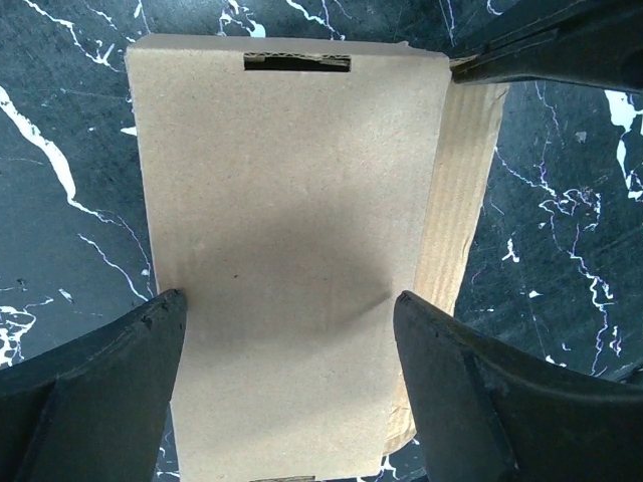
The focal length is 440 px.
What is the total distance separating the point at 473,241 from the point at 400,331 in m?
0.101

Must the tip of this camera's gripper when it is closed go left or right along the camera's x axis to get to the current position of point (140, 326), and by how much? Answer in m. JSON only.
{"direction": "left", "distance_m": 0.033}

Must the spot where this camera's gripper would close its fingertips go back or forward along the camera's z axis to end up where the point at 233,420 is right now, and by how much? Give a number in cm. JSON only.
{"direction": "forward", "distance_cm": 2.3}

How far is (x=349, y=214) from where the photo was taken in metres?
0.141

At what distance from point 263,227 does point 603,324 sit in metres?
0.237

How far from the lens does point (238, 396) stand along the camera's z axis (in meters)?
0.167

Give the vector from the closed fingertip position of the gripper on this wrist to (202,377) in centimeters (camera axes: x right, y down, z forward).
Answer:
(-3.3, 3.2, 1.1)

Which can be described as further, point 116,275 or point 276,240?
point 116,275

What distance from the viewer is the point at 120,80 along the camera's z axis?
0.156 metres

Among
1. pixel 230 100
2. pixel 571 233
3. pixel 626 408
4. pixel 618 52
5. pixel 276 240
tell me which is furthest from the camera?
pixel 571 233

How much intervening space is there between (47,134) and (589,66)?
0.175 metres

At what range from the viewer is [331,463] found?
0.193 meters

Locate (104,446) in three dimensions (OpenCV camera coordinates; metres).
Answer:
(-0.043, 0.041, 0.083)

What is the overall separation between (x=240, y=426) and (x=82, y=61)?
151 mm

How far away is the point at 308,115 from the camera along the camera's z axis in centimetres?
12.5

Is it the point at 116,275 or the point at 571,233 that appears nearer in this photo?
the point at 116,275

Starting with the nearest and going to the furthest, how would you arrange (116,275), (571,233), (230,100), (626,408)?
1. (626,408)
2. (230,100)
3. (116,275)
4. (571,233)

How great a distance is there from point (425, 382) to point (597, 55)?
0.284 ft

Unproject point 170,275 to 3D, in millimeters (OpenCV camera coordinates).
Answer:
(-50, 11, 140)

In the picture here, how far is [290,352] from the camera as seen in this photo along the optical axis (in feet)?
0.532

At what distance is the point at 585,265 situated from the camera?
0.246 metres

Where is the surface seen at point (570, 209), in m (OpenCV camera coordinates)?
(0.126, -0.016, 0.227)

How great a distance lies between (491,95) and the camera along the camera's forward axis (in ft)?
0.593

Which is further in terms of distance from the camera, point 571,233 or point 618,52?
point 571,233

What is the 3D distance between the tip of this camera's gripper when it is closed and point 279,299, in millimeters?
4

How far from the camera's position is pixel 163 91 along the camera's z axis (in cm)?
11.5

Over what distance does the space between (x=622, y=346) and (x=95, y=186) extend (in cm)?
31.6
